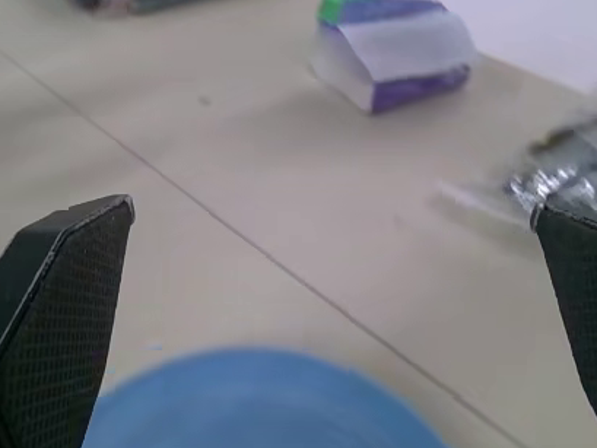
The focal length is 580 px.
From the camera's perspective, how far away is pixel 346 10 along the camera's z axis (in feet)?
1.772

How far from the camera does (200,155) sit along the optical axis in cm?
47.7

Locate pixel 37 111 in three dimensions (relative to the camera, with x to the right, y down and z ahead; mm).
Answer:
(-238, -102, 499)

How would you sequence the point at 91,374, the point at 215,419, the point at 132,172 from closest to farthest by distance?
the point at 91,374
the point at 215,419
the point at 132,172

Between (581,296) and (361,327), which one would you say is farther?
(361,327)

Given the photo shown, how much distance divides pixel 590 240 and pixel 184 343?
0.274 m

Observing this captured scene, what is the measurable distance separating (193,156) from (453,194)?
0.698 ft

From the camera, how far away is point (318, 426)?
290mm

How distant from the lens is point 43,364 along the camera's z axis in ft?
0.213

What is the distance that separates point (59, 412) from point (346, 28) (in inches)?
19.92

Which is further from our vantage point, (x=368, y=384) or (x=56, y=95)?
(x=56, y=95)

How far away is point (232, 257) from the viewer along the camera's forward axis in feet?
1.277

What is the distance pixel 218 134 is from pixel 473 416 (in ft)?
1.004

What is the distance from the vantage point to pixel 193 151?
0.480m

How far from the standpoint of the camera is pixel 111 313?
89mm

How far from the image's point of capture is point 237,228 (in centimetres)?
41.2

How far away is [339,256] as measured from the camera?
15.88 inches

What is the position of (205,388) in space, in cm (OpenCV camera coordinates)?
(-4.7, 8.3, 29.1)

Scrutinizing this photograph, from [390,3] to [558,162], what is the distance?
0.250 m

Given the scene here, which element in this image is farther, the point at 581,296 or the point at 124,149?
the point at 124,149

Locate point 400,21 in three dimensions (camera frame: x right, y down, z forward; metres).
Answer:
(0.096, -0.193, 0.543)

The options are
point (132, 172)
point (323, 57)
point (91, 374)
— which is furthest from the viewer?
point (323, 57)

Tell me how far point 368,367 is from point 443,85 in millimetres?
343
